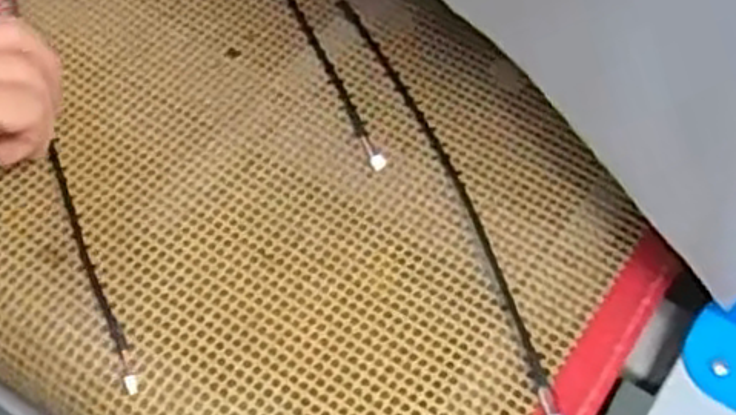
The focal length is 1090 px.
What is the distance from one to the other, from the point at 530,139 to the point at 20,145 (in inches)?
9.57

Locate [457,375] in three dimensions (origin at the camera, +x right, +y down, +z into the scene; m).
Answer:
(0.038, 0.071, 0.466)

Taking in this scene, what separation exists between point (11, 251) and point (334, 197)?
0.149 m

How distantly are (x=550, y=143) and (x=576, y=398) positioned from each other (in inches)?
5.55

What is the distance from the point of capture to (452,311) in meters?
0.482

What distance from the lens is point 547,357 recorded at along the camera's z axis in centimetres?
47.0

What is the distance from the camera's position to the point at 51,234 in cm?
49.2

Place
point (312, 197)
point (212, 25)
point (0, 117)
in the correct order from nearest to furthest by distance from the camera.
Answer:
point (0, 117) → point (312, 197) → point (212, 25)

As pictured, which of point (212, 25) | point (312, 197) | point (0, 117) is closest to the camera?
point (0, 117)

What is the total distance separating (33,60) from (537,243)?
24.5 centimetres

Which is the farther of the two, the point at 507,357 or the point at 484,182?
the point at 484,182

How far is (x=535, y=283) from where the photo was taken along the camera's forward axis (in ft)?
1.619

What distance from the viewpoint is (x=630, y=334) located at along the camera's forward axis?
0.477 metres

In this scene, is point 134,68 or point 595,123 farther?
point 134,68

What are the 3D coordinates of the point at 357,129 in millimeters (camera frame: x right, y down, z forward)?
(-5, -38, 538)

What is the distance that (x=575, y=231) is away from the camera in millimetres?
509

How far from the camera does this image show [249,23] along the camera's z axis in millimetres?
576

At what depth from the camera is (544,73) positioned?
0.502 metres

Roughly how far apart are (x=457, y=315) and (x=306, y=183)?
0.099 metres

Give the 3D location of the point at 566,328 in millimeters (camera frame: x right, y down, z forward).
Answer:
(86, 52, 478)

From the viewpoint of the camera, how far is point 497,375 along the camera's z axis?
0.463 meters

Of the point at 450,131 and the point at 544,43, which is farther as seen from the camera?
the point at 450,131

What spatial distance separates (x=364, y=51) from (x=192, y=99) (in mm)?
93
